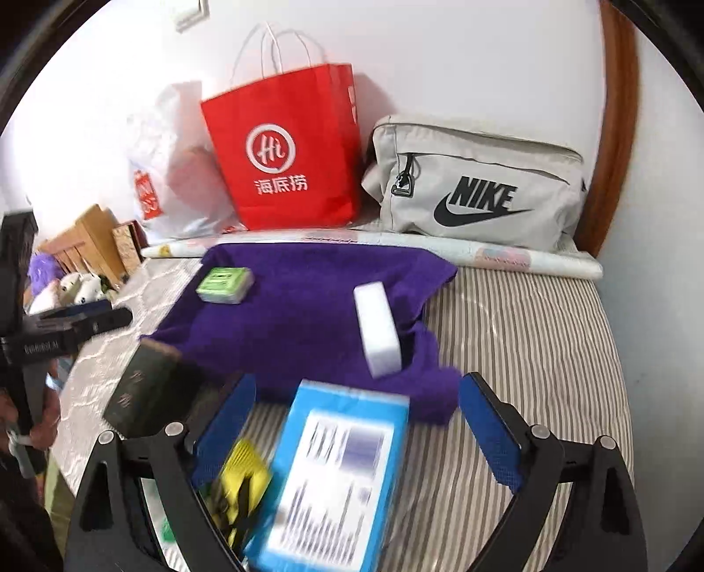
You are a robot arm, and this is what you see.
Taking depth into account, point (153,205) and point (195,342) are 30 cm apart.
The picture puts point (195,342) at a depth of 31 cm.
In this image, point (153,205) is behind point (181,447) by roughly 33 cm.
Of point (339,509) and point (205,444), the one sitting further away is point (339,509).
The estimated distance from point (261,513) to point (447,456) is 16 cm.
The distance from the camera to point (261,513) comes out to 14 cm.
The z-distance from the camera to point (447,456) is 20 cm.
